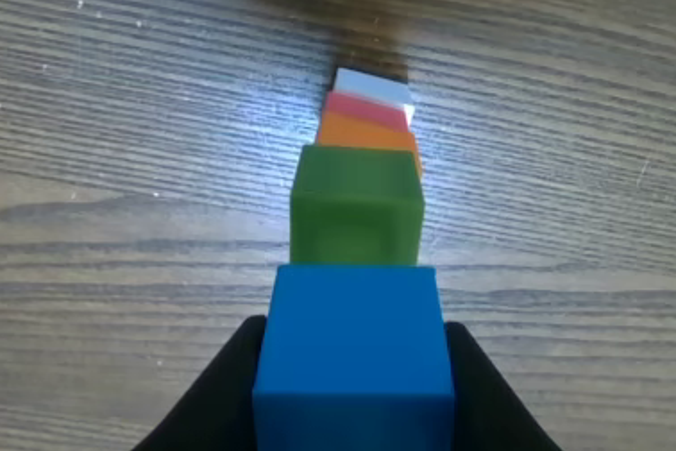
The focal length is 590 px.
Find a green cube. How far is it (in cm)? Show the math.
Position in the image: (353, 237)
Edges: (292, 204), (422, 204)
Apparent size = 422 − 292 = 130 px
Actual size ≈ 2.7 cm
Depth = focal length × actual size ÷ apparent size = 590 × 2.7 ÷ 130 = 12.3 cm
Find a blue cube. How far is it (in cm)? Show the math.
Position in the image: (353, 394)
Edges: (256, 377), (451, 377)
Apparent size = 451 − 256 = 195 px
Actual size ≈ 2.7 cm
Depth = focal length × actual size ÷ apparent size = 590 × 2.7 ÷ 195 = 8.2 cm
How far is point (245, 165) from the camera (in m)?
0.22
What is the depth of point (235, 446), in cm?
7.6
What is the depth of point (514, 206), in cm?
22.6
